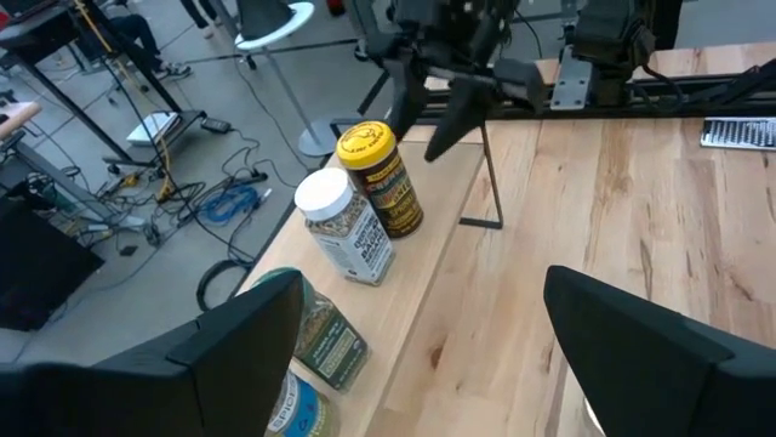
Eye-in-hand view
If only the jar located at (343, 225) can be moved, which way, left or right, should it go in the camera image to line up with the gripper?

Right.

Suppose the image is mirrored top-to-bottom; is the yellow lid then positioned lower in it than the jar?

Yes.

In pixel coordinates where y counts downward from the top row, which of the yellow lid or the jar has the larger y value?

The jar.

